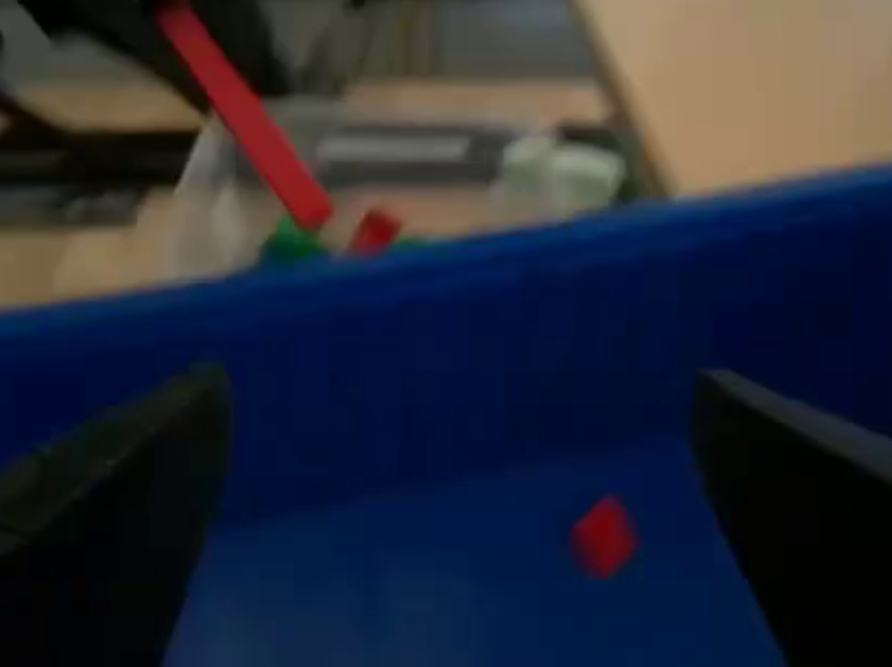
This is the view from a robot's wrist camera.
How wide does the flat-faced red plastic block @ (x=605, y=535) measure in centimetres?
4.2 cm
